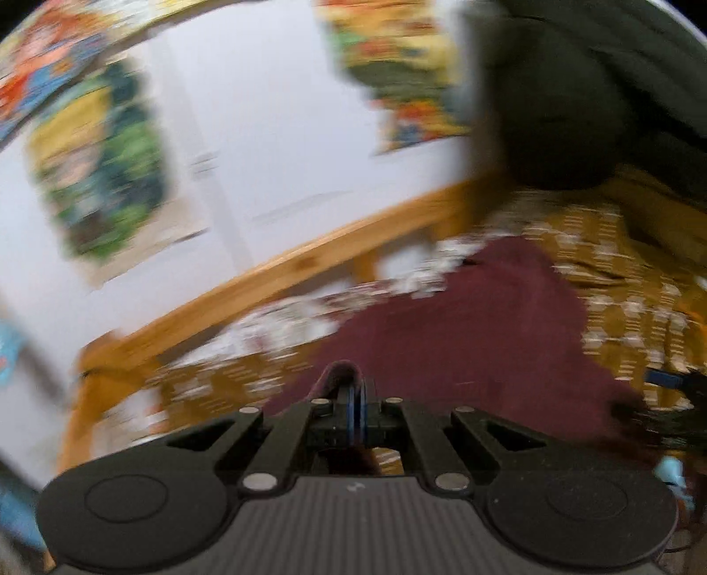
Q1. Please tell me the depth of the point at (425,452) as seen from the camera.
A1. Roughly 7.1 centimeters from the viewpoint.

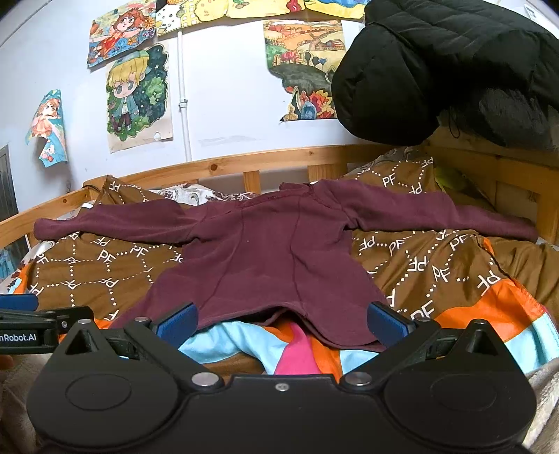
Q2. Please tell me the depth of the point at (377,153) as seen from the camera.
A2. Roughly 72.7 centimeters from the viewpoint.

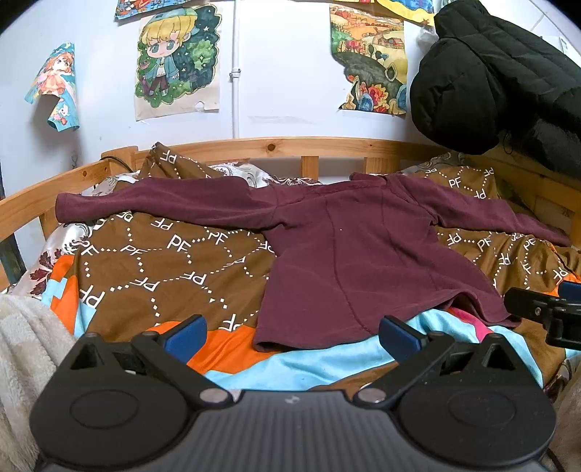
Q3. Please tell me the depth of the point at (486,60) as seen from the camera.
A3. Roughly 37.8 centimeters from the viewpoint.

